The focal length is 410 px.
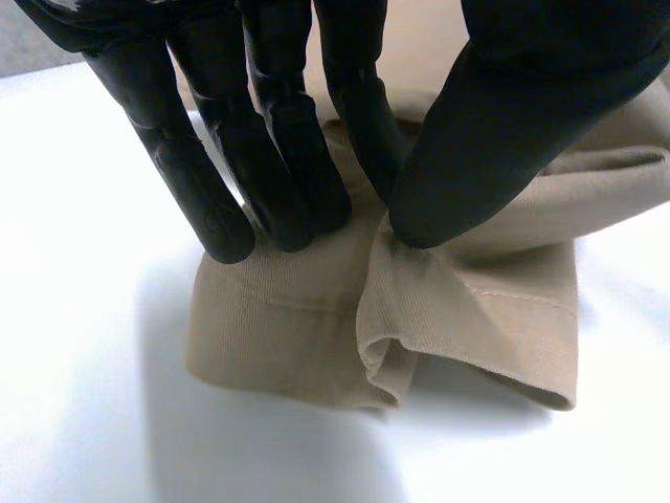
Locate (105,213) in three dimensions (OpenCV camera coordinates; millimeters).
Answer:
(-232, -42, 410)

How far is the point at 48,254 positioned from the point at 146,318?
0.125 metres

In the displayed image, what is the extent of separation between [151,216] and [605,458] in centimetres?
41.9

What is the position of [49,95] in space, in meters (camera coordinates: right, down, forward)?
(-0.392, -0.218, 0.557)

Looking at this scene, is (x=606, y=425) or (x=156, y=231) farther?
(x=156, y=231)

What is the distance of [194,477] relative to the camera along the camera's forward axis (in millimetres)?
264

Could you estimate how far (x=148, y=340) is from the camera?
12.76 inches

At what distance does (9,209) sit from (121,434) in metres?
0.279

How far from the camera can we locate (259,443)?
27.5cm

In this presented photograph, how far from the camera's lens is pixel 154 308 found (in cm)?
34.2

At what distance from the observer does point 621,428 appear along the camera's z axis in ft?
0.882

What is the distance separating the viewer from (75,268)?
1.200ft

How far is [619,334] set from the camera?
0.305 meters

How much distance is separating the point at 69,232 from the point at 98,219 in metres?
0.028

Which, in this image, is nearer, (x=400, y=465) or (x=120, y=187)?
(x=400, y=465)

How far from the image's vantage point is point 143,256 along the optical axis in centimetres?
37.6

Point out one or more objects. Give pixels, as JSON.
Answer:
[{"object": "shorts", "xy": [471, 314]}]
